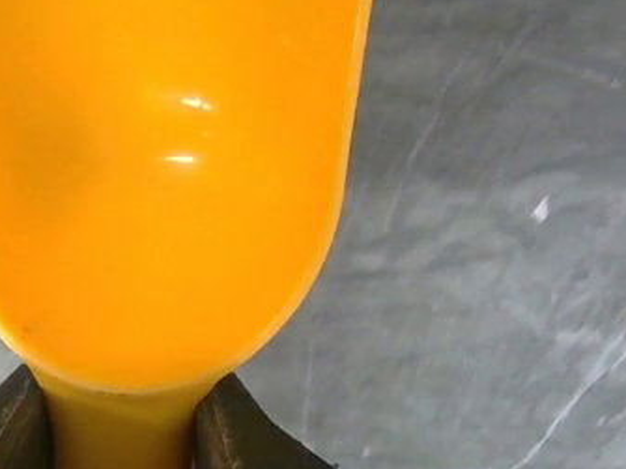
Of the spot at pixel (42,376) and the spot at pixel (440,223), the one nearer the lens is the spot at pixel (42,376).
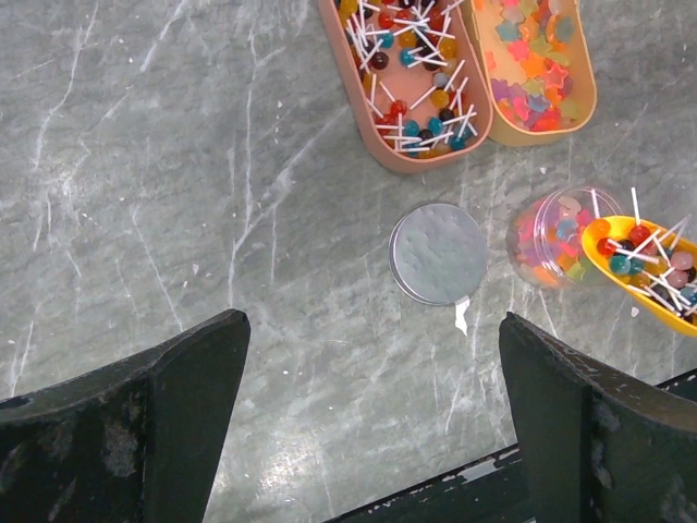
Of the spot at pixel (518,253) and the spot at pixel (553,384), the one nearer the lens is the spot at pixel (553,384).
